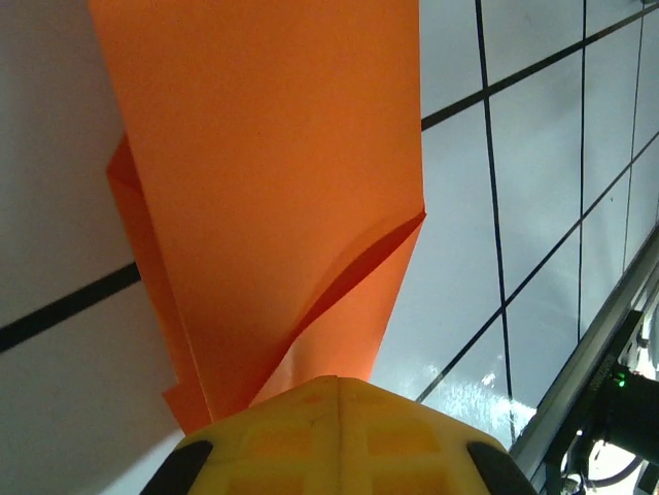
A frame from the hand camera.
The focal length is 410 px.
Work out how far the point at (142, 358) is from the camera's viewpoint. -> 8.5 centimeters
Work out how far the paper seen at (268, 186) is from the camera's viewpoint. -> 9.2 centimeters
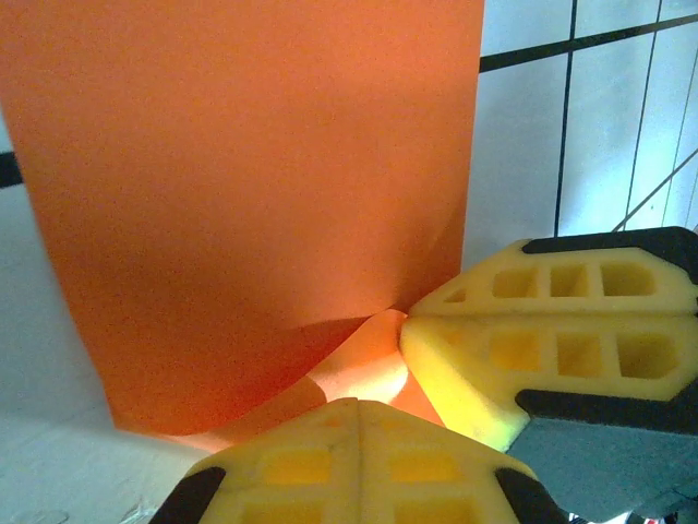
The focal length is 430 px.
Work out how far the point at (520, 95) is from the camera's viewpoint. -> 13.4 centimeters
Work out how far the paper seen at (251, 186) is from the camera's viewpoint. -> 7.7 centimeters
